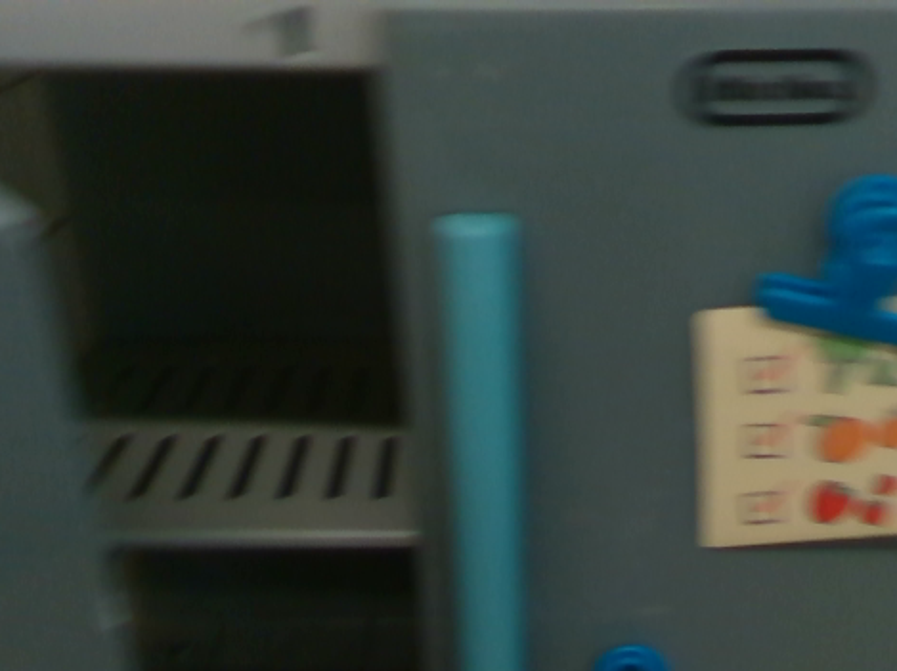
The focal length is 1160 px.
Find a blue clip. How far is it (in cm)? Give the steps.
Location: (857, 268)
Edges: (838, 336), (869, 176)
Size in the image = sqrt((869 - 838)^2 + (336 - 176)^2) = 163 px
True size: about 4.4 cm
Distance from the camera = focal length * true size / size in the image = 1160 * 4.4 / 163 = 31.3 cm
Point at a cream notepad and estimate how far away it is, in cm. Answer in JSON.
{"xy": [838, 421], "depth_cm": 35.0}
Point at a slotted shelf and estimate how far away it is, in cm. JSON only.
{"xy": [245, 469], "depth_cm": 42.2}
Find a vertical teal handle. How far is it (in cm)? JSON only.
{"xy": [481, 478], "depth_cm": 33.3}
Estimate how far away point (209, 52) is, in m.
0.30
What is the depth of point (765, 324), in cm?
33.3
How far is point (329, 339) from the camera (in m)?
0.54
